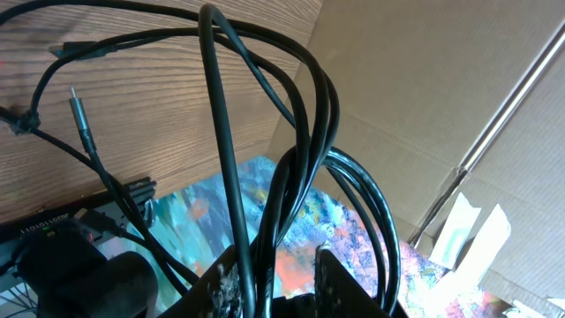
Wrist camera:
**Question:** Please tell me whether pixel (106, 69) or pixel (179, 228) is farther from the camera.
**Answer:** It's pixel (179, 228).

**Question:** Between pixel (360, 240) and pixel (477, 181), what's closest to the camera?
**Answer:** pixel (477, 181)

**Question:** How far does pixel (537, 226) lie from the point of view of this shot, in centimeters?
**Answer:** Somewhere near 56.9 centimeters.

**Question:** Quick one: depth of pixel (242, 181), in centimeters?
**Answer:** Roughly 91.1 centimeters.

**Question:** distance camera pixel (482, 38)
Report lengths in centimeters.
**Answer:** 53.7 centimeters.

